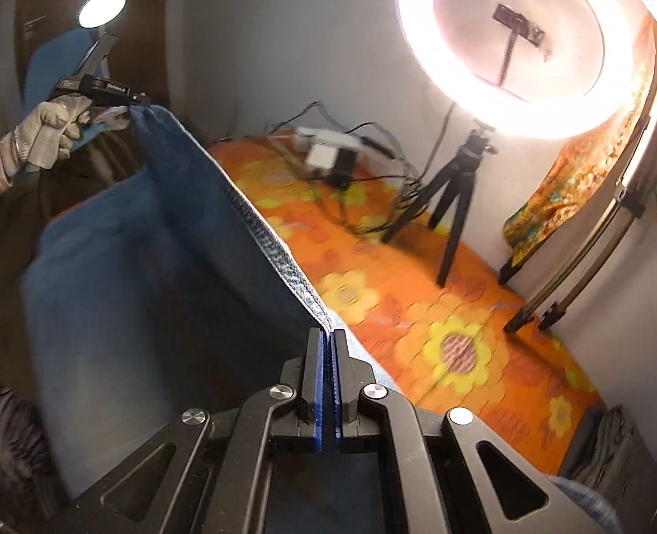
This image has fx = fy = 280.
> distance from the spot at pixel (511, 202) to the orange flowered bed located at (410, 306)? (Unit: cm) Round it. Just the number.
21
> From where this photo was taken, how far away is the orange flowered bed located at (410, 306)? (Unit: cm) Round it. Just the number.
34
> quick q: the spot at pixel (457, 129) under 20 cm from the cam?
No
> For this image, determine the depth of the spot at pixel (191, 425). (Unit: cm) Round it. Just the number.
6
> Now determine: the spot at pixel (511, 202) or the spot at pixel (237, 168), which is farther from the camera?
spot at pixel (237, 168)
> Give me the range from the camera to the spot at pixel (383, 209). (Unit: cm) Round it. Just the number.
45
